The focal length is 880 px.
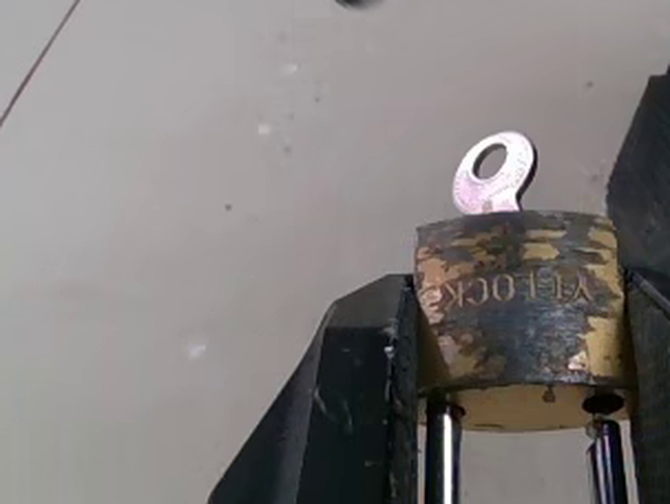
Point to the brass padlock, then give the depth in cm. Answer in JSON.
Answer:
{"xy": [520, 319], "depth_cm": 9.1}

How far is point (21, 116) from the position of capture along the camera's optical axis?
32.2 centimetres

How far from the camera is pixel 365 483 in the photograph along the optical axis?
6.5 centimetres

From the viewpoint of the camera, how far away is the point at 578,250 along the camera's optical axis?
9.4 centimetres

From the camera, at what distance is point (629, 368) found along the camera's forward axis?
0.297 feet

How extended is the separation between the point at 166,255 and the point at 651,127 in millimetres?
165

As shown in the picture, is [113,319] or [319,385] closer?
[319,385]

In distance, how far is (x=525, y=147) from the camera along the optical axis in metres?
0.112

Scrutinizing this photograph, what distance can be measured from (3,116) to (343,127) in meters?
0.127

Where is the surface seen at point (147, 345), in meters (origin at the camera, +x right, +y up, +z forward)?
(-0.049, -0.025, 0.238)

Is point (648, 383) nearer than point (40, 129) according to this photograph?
Yes

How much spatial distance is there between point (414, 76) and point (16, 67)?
6.13 inches

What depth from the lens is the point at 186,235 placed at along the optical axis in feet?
0.868

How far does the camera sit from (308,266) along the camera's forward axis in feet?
0.811

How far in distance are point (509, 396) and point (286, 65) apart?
0.245 metres

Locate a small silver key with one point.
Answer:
(496, 169)

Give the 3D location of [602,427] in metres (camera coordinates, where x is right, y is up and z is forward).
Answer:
(0.029, -0.019, 0.093)

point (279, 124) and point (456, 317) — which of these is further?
point (279, 124)

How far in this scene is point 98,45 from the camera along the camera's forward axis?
0.348m
